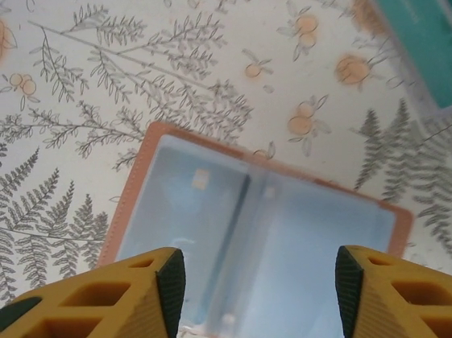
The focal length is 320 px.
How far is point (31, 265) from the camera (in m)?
0.19
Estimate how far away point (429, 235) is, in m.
0.18
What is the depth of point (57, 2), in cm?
20.2
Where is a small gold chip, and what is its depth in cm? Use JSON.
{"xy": [200, 179], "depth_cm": 18.2}
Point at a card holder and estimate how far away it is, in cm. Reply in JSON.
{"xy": [250, 228], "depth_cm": 17.8}
